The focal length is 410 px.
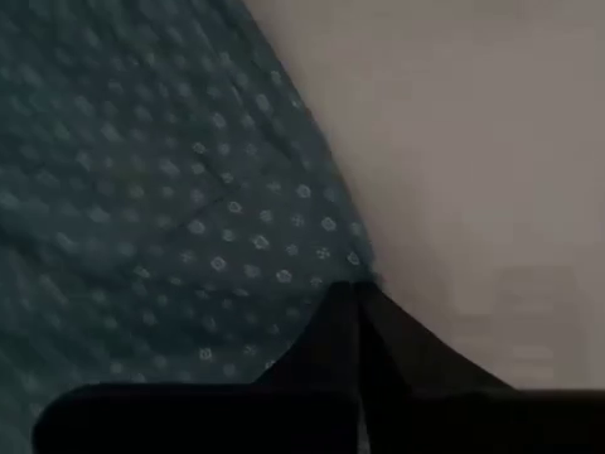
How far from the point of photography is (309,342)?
2.78 inches

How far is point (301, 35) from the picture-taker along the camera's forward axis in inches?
4.81

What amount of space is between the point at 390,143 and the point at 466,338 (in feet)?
0.199

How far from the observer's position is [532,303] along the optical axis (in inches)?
4.47

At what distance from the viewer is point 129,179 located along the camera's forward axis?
0.120m

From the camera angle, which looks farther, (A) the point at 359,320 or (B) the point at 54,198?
(B) the point at 54,198

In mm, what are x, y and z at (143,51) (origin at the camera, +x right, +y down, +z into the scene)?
(-46, -50, 118)

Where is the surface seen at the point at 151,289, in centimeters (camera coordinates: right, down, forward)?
(-4.4, 1.8, 12.1)

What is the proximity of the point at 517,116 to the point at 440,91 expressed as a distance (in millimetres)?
23

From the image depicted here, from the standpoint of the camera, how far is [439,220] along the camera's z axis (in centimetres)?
11.7

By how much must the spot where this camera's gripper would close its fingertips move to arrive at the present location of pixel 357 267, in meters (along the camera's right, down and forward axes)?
(0.002, -0.007, 0.007)

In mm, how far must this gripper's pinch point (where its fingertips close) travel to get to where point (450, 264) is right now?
32

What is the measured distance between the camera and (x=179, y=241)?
0.120 m

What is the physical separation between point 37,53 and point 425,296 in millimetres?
134

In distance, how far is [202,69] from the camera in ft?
0.381

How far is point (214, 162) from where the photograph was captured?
0.387 feet

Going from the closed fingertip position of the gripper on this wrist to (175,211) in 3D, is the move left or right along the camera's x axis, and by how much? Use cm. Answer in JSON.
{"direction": "left", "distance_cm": 5.0}

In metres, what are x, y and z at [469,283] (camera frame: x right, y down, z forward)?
(0.048, 0.016, 0.116)

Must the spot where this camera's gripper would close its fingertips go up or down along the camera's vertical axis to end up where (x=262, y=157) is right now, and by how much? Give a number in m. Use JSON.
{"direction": "up", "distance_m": 0.039}

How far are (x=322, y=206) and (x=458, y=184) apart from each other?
40 mm

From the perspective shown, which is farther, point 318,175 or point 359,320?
point 318,175

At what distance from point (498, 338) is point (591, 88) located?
7.5 cm

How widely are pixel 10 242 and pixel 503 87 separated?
0.154m

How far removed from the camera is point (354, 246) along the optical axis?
116mm
